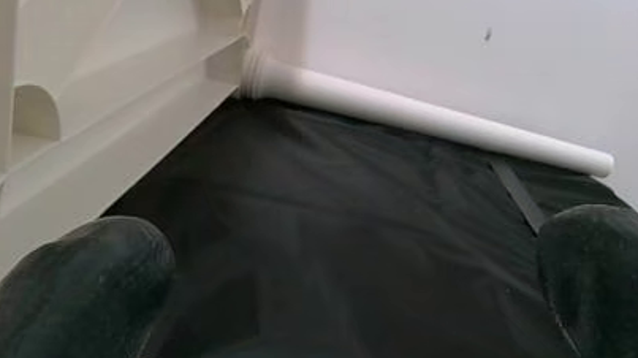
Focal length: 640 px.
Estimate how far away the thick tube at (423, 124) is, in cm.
61.6
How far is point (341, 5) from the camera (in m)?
0.607
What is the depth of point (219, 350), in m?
0.237
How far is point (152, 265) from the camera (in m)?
0.092
